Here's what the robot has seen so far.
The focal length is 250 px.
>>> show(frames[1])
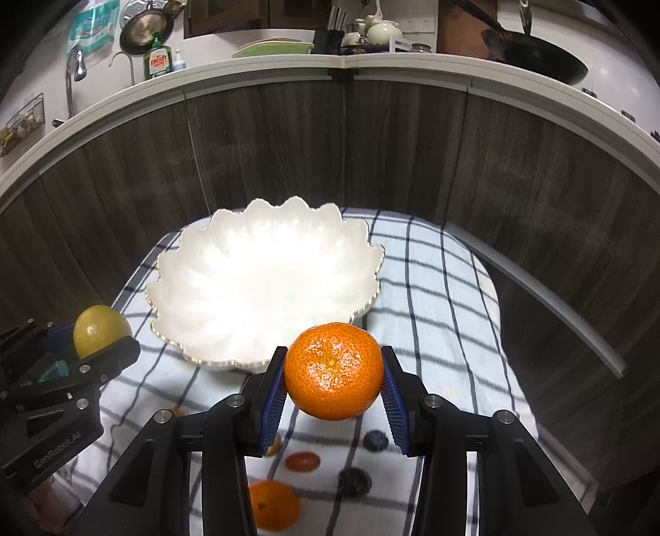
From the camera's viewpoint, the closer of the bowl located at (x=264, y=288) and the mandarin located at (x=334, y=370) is the mandarin.
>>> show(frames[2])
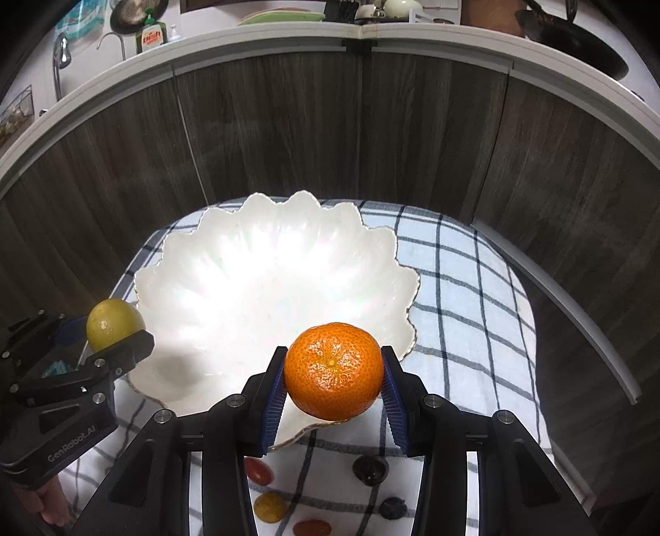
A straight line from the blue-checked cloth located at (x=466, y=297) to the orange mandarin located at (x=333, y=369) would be 0.240m long.
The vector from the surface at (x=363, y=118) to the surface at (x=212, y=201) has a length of 0.441m.
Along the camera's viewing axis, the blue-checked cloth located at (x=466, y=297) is 0.270m out.
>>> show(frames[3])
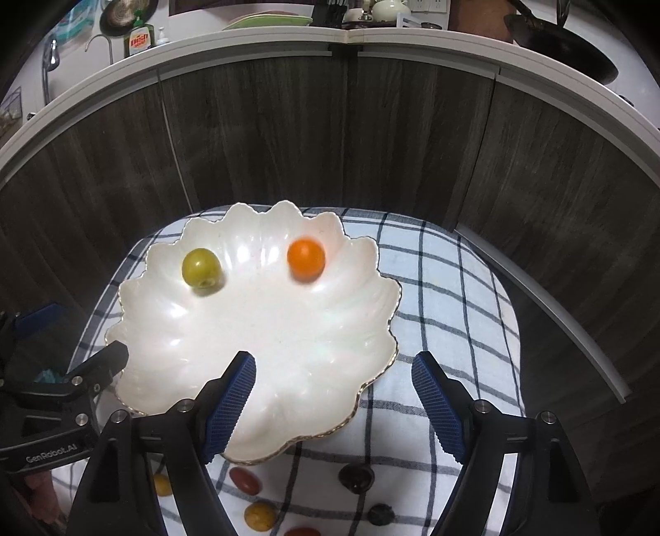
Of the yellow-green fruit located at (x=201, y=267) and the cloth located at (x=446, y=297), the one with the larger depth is the cloth.
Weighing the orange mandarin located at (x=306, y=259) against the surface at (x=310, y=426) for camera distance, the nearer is the surface at (x=310, y=426).
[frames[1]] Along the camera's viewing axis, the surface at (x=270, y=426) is 0.070m out.
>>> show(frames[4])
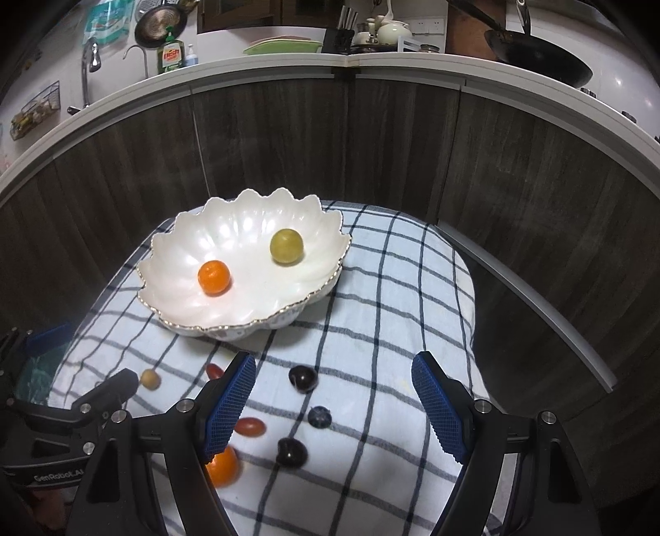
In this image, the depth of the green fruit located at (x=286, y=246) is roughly 0.330m.
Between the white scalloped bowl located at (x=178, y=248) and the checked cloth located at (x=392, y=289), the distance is 0.319m.
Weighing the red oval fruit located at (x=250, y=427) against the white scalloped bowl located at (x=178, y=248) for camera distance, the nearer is the red oval fruit.
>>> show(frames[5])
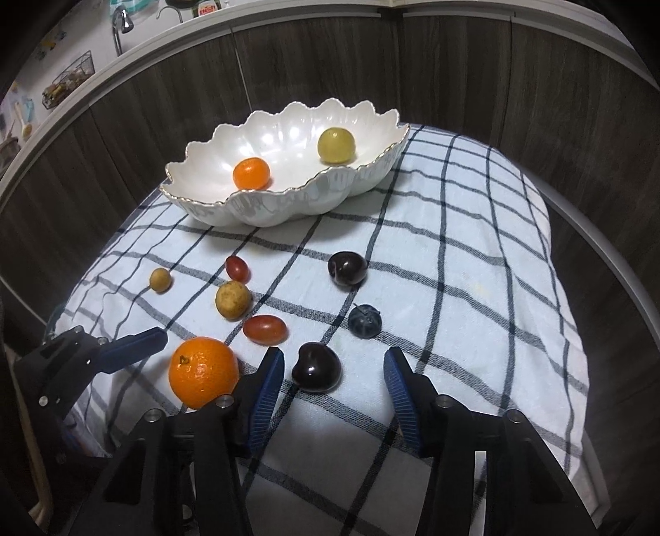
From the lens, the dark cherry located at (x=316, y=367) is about 0.128m away.
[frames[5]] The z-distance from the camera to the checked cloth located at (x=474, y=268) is 0.175m.
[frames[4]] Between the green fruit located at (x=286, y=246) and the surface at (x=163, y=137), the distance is 0.459m.
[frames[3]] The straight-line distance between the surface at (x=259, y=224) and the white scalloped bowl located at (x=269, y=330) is 0.132m.
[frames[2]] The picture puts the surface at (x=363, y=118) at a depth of 0.569m.
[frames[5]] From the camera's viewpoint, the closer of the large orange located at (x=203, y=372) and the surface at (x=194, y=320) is the large orange located at (x=203, y=372).
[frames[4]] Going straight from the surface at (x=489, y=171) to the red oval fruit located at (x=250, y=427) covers 0.535m.
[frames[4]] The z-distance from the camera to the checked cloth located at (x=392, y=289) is 0.325m.
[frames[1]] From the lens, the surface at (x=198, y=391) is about 0.223m away.
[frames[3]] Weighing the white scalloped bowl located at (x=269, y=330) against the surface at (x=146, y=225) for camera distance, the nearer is the white scalloped bowl located at (x=269, y=330).
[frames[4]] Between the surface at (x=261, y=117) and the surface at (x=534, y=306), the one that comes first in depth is the surface at (x=534, y=306).
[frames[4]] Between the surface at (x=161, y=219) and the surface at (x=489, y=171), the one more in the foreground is the surface at (x=489, y=171).
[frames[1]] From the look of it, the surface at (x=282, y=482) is 0.163m from the camera.
